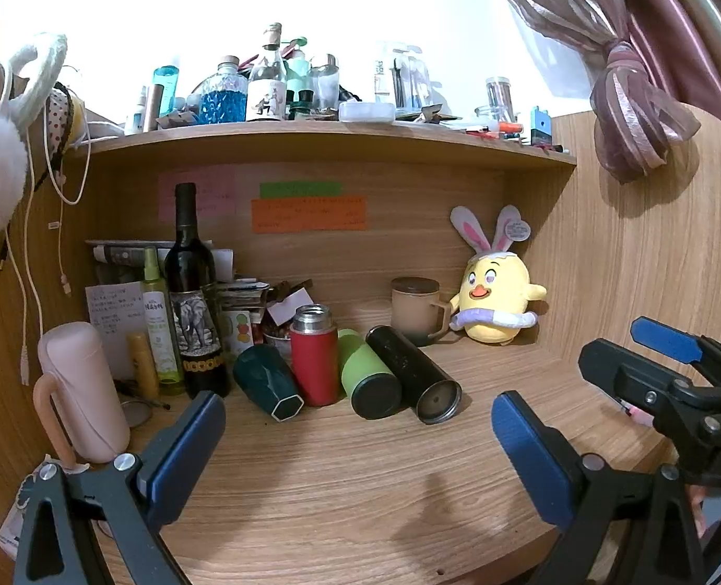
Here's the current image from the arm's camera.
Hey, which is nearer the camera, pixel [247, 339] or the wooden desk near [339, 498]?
The wooden desk near [339, 498].
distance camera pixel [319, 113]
Approximately 357 millimetres.
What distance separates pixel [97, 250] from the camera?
Approximately 342 millimetres.
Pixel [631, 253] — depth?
Approximately 350 millimetres.
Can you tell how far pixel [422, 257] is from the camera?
Approximately 643 millimetres.
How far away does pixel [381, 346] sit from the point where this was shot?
Approximately 473 millimetres.
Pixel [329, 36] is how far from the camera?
Approximately 491 millimetres.
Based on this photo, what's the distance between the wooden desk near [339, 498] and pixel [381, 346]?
Approximately 251 millimetres.
